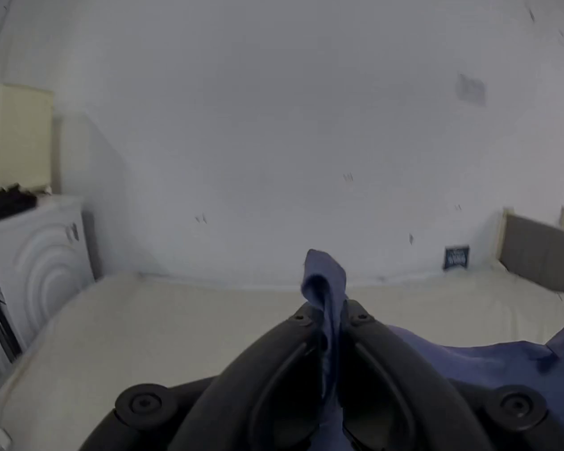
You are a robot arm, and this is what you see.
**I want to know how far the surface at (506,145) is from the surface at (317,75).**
115.2 centimeters

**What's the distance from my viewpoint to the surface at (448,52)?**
87.7 centimeters

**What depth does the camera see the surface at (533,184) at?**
104.8 centimeters

